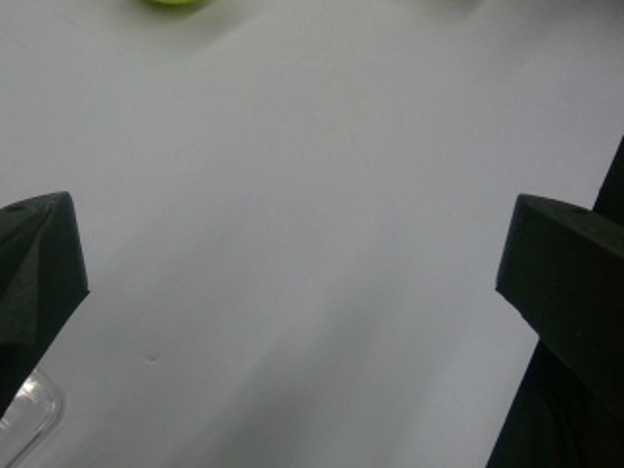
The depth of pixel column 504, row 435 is 16 centimetres.
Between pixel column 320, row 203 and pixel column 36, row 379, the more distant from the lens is pixel column 320, row 203.
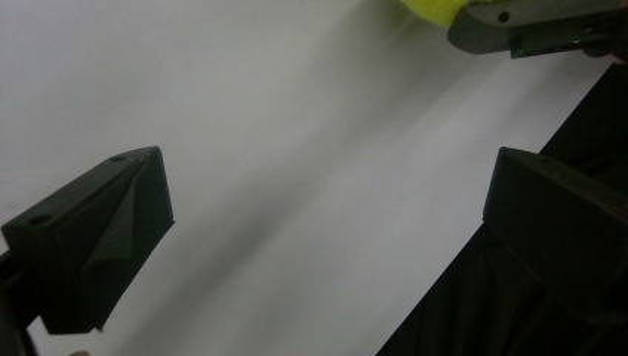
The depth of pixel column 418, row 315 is 19 centimetres.
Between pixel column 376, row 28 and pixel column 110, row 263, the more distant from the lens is pixel column 376, row 28.
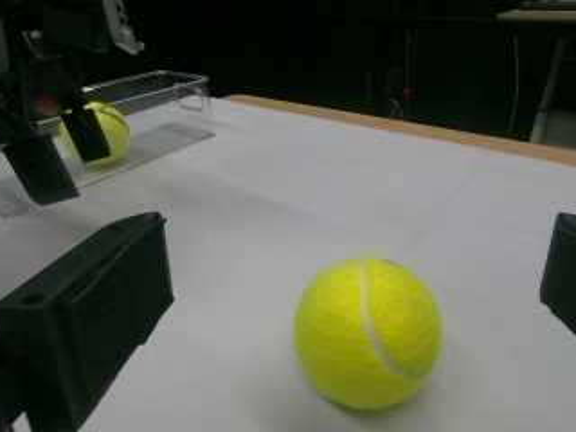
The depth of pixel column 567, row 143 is 136 centimetres.
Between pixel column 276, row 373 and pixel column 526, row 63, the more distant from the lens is pixel column 526, row 63.
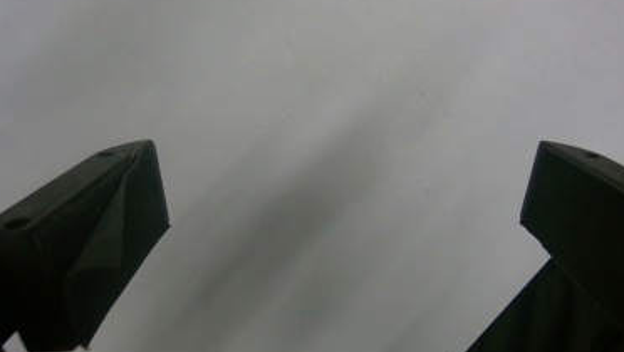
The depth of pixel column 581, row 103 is 15 centimetres.
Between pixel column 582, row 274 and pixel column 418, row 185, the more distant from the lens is pixel column 418, row 185.
